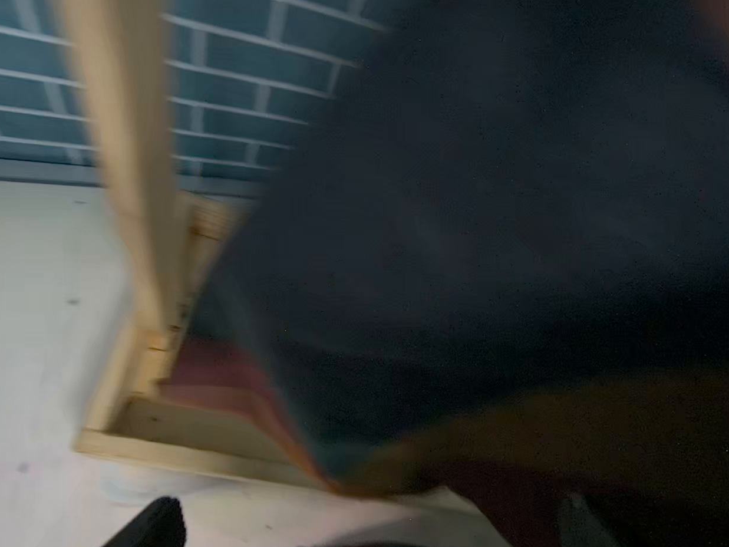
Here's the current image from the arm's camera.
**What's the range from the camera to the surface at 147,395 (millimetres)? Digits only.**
356

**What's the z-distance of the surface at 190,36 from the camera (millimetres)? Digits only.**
332

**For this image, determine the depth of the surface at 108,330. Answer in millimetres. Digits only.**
374

